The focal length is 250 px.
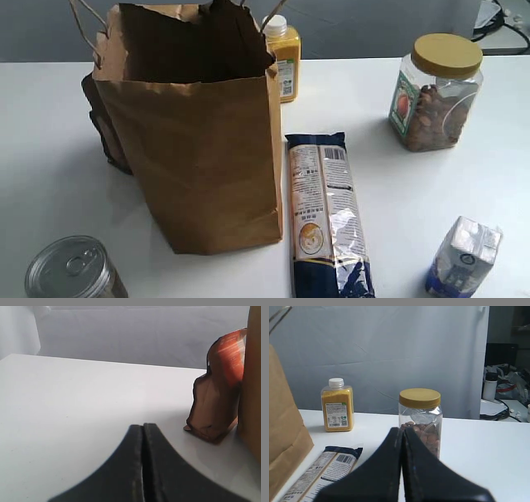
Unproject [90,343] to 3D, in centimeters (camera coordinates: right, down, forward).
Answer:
(-14.6, -22.4, 90.6)

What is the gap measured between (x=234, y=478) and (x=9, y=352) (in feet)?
2.701

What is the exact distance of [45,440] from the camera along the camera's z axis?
411 millimetres

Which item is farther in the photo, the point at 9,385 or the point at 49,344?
the point at 49,344

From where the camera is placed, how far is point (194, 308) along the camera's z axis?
78.2cm

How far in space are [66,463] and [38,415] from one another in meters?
0.142

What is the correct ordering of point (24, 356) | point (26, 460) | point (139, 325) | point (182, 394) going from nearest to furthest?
point (26, 460), point (182, 394), point (24, 356), point (139, 325)

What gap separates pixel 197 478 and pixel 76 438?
36.2 centimetres

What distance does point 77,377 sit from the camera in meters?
0.597

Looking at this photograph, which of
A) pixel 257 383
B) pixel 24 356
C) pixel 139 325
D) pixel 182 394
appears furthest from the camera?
pixel 139 325

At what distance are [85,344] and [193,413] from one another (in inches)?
24.67

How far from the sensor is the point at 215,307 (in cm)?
77.2

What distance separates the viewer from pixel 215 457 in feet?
1.254

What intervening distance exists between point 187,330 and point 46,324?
502 mm

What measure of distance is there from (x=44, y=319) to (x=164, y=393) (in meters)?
0.582

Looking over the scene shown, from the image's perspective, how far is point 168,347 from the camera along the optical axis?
867mm

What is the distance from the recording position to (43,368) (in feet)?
2.094

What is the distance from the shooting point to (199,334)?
82.3 cm

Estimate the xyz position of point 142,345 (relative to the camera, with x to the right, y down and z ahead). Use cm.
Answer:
(4.5, -21.2, 87.9)

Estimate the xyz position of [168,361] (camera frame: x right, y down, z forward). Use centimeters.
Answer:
(14.0, -15.9, 89.4)

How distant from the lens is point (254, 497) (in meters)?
0.328

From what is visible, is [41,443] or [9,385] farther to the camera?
[9,385]

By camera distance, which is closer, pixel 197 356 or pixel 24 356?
pixel 24 356
